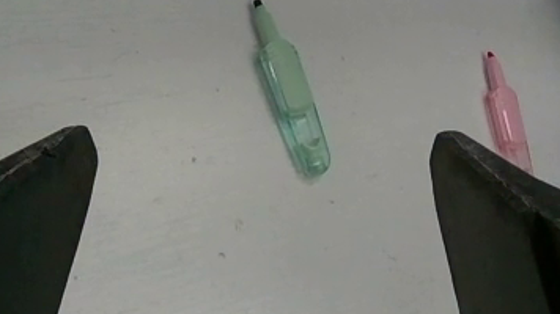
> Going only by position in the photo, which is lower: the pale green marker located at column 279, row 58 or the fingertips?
The fingertips.
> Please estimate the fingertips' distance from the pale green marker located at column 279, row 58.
About 24.0 cm.
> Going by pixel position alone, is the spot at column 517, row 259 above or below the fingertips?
Below.
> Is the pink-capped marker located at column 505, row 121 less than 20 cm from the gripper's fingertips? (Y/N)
N.
